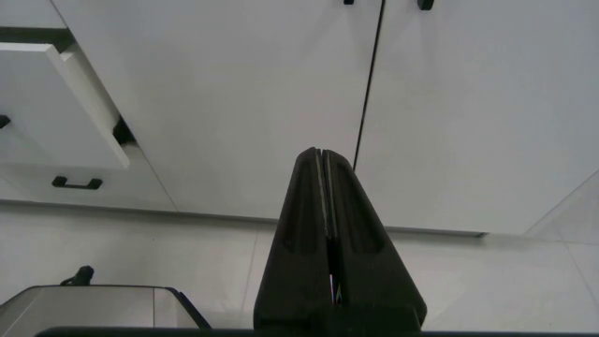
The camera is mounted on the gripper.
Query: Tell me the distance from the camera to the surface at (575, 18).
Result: 13.0 inches
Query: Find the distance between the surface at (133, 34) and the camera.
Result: 15.0 inches
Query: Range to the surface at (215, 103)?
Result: 18.0 inches
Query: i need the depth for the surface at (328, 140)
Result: 19.7 inches
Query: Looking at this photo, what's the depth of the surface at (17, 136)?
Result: 21.4 inches
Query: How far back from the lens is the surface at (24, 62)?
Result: 16.6 inches
